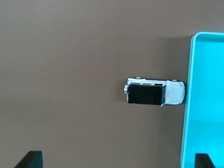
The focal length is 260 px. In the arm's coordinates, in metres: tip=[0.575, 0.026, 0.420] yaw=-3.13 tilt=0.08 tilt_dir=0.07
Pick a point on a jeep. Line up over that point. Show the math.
Jeep: at (153, 92)
Spot straight below the gripper: (146, 67)
Gap right in the picture ≈ 0.016 m
Gap up in the picture ≈ -0.045 m
Picture right, in the arm's axes = (cos(yaw), sin(yaw)) = (cos(-3.13), sin(-3.13)) = (-1.000, -0.012)
Picture up, in the arm's axes = (-sin(yaw), cos(yaw)) = (0.012, -1.000)
Move = gap right × picture right + gap up × picture up = 0.016 × (-1.000, -0.012) + (-0.045) × (0.012, -1.000) = (-0.017, 0.045) m
Target = tip + move = (0.575, 0.026) + (-0.017, 0.045) = (0.558, 0.071) m
Distance to move = √((-0.017)² + 0.045²) = 0.048 m
Lined up already (within 0.02 m)? 0.048 ≥ 0.02, so no
